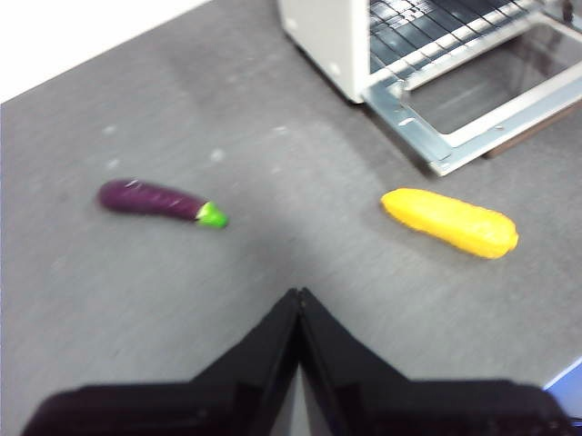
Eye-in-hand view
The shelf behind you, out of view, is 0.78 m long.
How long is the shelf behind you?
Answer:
0.78 m
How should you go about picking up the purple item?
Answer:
Close your gripper gently across the middle of its narrow body, so that it doesn't roll or slip away.
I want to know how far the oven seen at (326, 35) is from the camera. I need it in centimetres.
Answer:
49.7
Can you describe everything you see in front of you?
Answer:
A small white oven stands at the top right with its glass door open and a wire rack showing inside. A purple eggplant with a green tip and a yellow item shaped like an ear of corn lie apart from each other in front of it. Part of a blue object shows at the lower right edge, and your dark gripper is at the bottom.
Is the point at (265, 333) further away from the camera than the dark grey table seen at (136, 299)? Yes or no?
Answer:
No.
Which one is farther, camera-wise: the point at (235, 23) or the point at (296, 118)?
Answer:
point at (235, 23)
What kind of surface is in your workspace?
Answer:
It's a flat, plain grey surface with a few soft light reflections on it.
